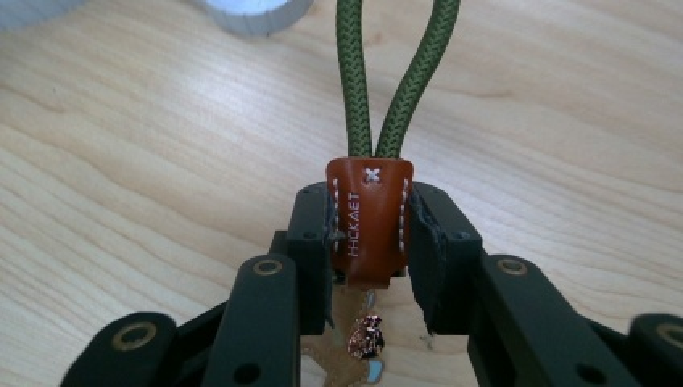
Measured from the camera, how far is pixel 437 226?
7.9 cm

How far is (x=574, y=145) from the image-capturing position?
0.155 metres

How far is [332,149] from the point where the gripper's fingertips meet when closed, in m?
0.054

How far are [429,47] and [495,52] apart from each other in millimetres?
88

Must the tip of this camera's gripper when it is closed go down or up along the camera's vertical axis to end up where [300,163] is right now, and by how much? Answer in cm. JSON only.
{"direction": "up", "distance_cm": 2.0}

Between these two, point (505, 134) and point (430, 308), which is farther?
point (505, 134)

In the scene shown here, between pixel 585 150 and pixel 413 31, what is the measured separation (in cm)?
9.5

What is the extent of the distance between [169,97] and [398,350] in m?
0.152

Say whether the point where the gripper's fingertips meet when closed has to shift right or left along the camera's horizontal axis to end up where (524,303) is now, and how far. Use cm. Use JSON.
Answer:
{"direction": "right", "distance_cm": 2.3}

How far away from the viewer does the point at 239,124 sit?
160 millimetres

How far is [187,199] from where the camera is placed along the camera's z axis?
15.6 centimetres

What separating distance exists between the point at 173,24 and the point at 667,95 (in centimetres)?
23.1

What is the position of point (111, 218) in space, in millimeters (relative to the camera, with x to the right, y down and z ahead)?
(-103, 11, 156)

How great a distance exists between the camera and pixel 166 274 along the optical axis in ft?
0.500

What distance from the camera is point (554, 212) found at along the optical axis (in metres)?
0.152

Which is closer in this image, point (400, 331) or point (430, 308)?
point (430, 308)

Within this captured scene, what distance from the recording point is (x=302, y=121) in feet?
0.523

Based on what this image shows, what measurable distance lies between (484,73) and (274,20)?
98 mm

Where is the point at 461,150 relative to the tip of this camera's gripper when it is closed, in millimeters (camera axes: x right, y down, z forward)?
(45, -25, 44)

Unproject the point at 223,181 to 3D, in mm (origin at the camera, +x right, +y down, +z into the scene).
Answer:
(-53, -5, 157)

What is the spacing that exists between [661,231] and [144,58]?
0.805ft

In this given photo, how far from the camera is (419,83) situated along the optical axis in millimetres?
92

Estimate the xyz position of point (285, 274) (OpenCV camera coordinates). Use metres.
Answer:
(-0.011, 0.016, 0.068)

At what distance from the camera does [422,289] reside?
3.28 inches
